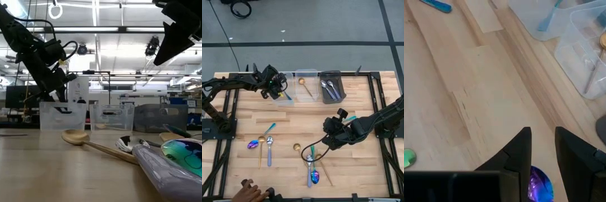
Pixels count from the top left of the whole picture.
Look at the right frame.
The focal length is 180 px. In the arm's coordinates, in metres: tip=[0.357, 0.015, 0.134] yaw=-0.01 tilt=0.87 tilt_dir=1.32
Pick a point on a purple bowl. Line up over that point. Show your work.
Purple bowl: at (539, 185)
Going straight down, the gripper lands at: (505, 167)
Offset right in the image: about 0.037 m
Offset up in the image: about -0.023 m
Image right, in the arm's axes = (cos(yaw), sin(yaw)) = (cos(-0.01), sin(-0.01)) = (1.000, -0.010)
Image up, in the arm's axes = (-sin(yaw), cos(yaw)) = (0.010, 1.000)
Move = offset right * image right + offset up * image up = 0.037 * (1.000, -0.010) + (-0.023) * (0.010, 1.000) = (0.037, -0.023) m
Target = tip + move = (0.357, 0.015) + (0.037, -0.023) = (0.394, -0.008) m
Distance to move = sqrt(0.037^2 + (-0.023)^2) = 0.044 m
Lined up before the move (within 0.02 m)? 0.044 >= 0.02, so no
